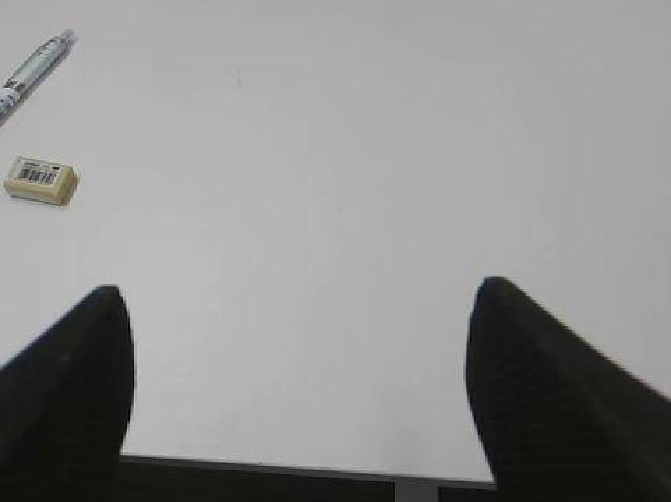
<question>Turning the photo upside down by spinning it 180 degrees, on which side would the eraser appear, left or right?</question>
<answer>right</answer>
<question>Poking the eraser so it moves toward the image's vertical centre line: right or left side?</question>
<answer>left</answer>
